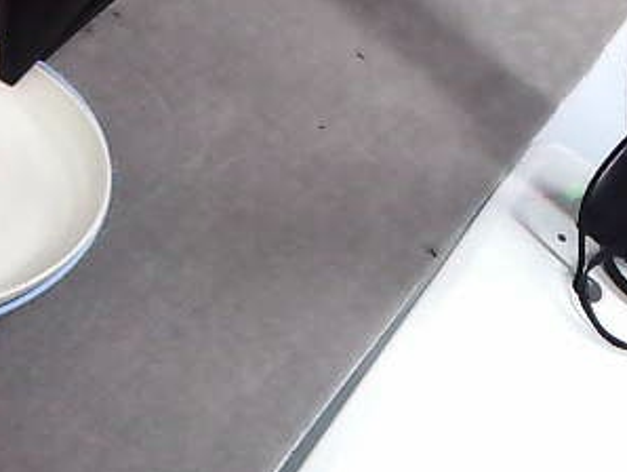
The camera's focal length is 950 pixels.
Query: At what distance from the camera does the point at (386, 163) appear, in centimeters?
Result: 60.1 centimeters.
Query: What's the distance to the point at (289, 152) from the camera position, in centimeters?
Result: 58.0 centimeters.
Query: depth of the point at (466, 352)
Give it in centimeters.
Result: 53.3 centimeters.
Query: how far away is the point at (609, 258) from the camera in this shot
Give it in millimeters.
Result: 602 millimeters.
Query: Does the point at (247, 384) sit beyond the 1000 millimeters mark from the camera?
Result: No.
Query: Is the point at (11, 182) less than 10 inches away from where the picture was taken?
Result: No.
